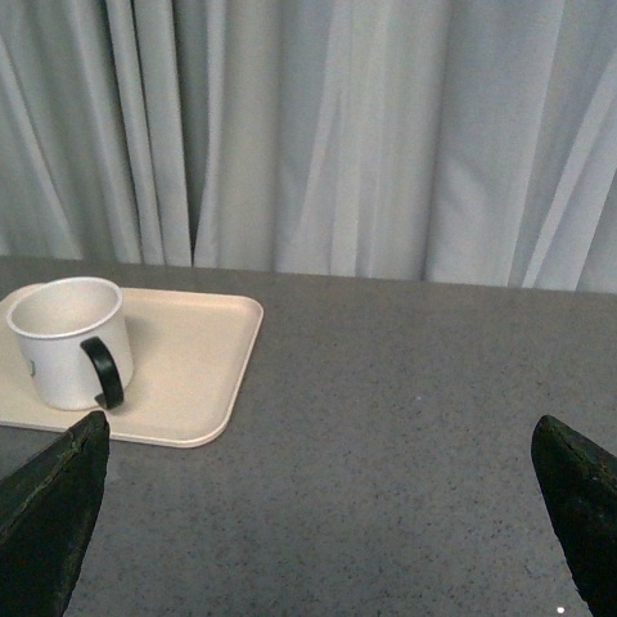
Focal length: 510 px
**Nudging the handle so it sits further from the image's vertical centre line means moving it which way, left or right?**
Left

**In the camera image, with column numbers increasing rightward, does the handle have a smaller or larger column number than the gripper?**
Smaller

